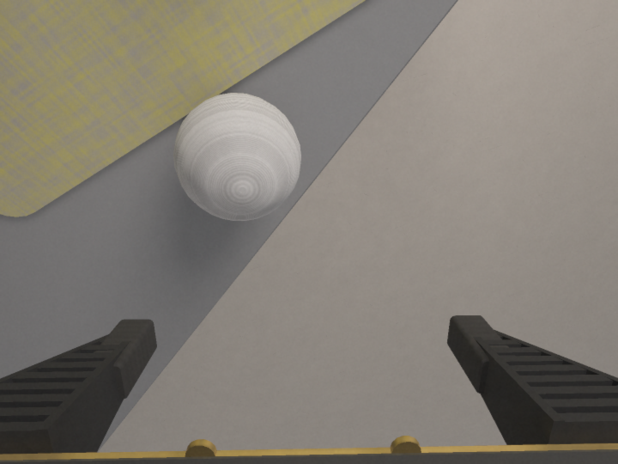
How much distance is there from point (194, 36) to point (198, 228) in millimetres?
123

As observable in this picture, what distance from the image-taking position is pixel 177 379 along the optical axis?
5.420ft

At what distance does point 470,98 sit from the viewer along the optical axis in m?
1.121

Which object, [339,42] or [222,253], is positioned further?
[222,253]

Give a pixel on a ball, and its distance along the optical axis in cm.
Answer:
(237, 156), 17.2 cm

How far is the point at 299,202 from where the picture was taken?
1225mm

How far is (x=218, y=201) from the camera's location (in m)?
0.183

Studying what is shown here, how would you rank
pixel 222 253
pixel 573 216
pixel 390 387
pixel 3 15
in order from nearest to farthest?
pixel 3 15
pixel 222 253
pixel 573 216
pixel 390 387

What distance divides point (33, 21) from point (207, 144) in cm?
10.3

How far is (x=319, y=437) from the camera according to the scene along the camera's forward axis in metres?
2.240

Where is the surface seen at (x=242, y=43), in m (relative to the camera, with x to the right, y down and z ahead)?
(-0.035, -0.100, 0.202)

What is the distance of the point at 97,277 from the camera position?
277 mm

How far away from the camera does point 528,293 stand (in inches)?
69.61

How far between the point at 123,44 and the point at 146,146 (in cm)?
5.6

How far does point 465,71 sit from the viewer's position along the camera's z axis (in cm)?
106.9

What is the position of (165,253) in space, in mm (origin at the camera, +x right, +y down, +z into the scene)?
(-104, 16, 276)

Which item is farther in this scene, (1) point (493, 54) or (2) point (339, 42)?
(1) point (493, 54)

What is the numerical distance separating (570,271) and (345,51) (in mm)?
1929
